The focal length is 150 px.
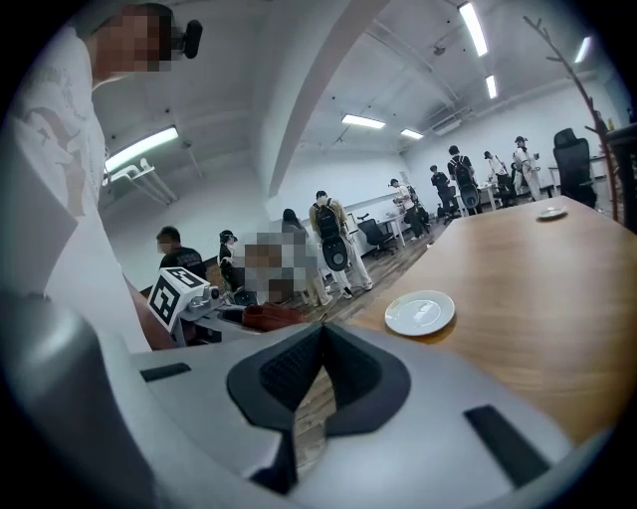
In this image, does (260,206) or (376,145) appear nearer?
(260,206)

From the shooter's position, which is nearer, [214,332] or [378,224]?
[214,332]

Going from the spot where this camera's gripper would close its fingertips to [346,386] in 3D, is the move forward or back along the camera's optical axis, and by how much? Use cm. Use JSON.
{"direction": "back", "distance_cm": 3.2}

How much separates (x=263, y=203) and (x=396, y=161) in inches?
181.79

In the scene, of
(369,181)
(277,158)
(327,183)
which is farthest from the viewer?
(369,181)

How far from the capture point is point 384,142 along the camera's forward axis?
3.836 m

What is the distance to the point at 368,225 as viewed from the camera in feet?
11.639

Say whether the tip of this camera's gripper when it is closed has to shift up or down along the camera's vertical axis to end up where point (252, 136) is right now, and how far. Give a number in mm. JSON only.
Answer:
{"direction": "up", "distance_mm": 1962}

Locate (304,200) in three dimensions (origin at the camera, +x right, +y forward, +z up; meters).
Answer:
(-0.397, 3.091, 1.098)

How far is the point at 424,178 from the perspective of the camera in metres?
4.346

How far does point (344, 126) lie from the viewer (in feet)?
8.998

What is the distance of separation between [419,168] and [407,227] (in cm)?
229.9

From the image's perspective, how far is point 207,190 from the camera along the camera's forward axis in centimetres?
230.5

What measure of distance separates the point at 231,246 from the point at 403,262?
2711mm

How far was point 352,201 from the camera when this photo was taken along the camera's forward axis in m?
3.591

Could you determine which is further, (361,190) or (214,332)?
(361,190)

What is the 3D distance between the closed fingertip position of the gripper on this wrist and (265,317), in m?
0.104

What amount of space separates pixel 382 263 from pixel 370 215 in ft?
5.079

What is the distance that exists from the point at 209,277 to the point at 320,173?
3207mm

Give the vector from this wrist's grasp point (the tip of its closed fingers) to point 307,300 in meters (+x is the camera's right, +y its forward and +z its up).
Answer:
(-0.257, 2.351, -0.781)

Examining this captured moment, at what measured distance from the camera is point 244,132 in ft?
6.574

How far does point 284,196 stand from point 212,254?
1786 millimetres

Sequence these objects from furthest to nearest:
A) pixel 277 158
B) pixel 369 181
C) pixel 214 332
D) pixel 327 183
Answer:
1. pixel 369 181
2. pixel 327 183
3. pixel 277 158
4. pixel 214 332

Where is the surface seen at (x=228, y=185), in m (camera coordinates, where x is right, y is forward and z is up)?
(-1.805, 2.460, 1.271)

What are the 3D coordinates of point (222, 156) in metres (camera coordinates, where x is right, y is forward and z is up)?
(-1.938, 2.293, 1.842)

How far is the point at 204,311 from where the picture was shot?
0.544 ft

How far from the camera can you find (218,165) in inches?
92.65
